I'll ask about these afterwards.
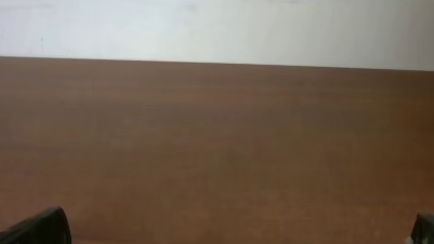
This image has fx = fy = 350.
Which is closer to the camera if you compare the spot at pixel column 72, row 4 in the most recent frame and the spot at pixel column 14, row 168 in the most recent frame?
The spot at pixel column 14, row 168 in the most recent frame is in front.
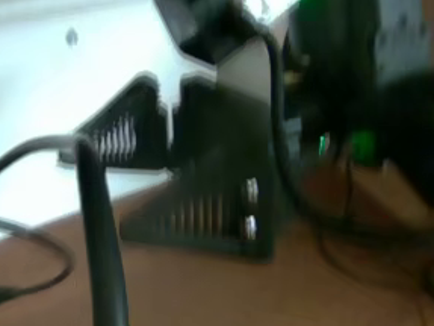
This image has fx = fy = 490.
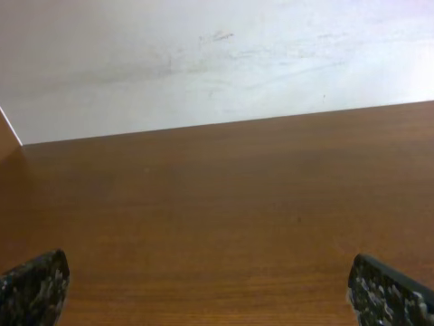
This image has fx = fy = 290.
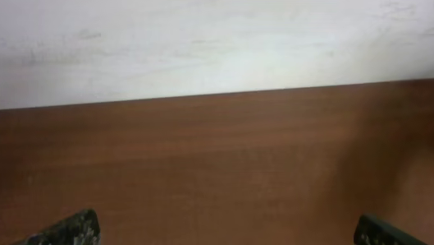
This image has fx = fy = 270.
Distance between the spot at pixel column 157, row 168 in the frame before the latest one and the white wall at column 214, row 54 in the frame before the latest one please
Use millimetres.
244 millimetres or so.
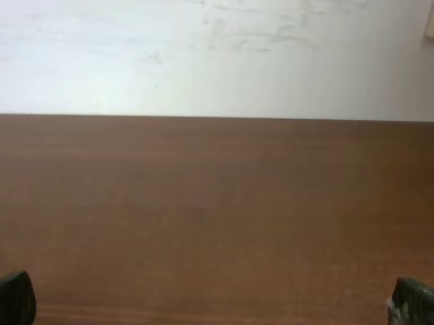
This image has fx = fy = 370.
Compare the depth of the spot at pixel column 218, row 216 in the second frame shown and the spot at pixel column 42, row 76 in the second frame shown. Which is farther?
The spot at pixel column 42, row 76 in the second frame shown, I'd say.
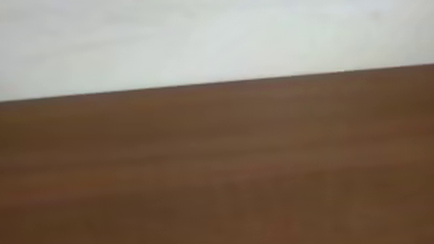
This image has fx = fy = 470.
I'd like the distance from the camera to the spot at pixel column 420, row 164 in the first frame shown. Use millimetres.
Somewhere near 384 millimetres.
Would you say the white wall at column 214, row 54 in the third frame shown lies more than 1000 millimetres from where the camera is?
No
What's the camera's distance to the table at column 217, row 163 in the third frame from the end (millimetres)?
Around 513 millimetres.
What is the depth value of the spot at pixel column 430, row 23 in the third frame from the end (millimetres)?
The spot at pixel column 430, row 23 in the third frame from the end sits about 501 millimetres away.
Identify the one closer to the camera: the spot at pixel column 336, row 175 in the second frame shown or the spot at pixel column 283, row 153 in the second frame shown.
Looks like the spot at pixel column 283, row 153 in the second frame shown.
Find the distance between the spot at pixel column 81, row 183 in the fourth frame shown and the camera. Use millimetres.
Roughly 495 millimetres.
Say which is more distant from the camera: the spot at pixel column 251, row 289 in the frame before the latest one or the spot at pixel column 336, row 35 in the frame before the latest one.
The spot at pixel column 336, row 35 in the frame before the latest one is the farther one.
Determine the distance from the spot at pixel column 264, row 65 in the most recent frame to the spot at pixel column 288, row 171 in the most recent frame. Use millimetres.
Somewhere around 149 millimetres.
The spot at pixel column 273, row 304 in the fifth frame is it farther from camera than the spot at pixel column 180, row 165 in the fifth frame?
No
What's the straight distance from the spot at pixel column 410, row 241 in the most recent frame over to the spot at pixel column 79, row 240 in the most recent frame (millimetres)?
Around 355 millimetres.
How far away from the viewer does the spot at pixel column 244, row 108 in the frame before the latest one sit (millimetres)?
I'd estimate 623 millimetres.
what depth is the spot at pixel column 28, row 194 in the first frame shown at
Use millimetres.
I'd estimate 356 millimetres.
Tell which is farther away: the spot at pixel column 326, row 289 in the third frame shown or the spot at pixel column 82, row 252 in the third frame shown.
The more distant is the spot at pixel column 82, row 252 in the third frame shown.
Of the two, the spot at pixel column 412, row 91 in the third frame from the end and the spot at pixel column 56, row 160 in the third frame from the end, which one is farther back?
The spot at pixel column 412, row 91 in the third frame from the end is the more distant one.
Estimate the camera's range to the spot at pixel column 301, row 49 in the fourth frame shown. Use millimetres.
It's roughly 528 millimetres from the lens.
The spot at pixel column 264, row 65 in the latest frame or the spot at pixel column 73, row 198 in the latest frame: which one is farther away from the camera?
Probably the spot at pixel column 264, row 65 in the latest frame.
